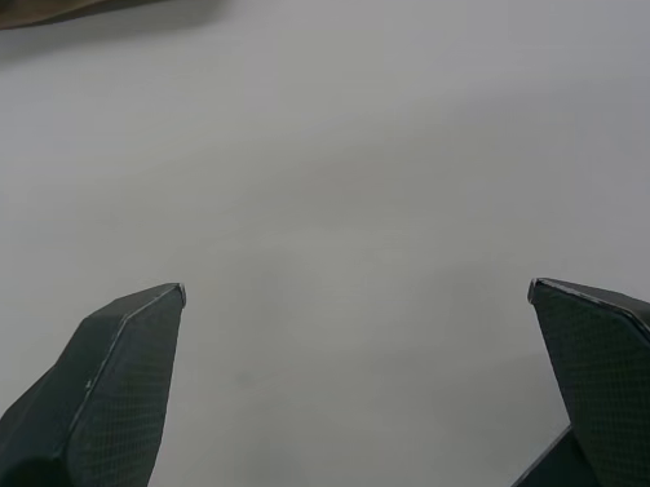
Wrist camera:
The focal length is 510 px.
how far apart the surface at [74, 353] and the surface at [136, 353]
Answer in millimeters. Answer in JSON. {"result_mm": 10}
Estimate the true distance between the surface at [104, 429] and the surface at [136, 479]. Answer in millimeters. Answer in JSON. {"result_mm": 14}
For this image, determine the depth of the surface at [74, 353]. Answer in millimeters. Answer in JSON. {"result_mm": 64}
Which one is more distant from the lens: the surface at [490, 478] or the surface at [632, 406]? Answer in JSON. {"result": "surface at [490, 478]"}
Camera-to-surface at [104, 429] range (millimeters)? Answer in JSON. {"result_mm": 60}
